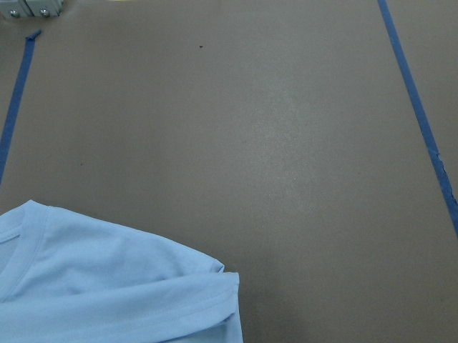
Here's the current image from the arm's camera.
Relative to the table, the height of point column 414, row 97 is 0 cm.
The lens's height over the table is 27 cm.
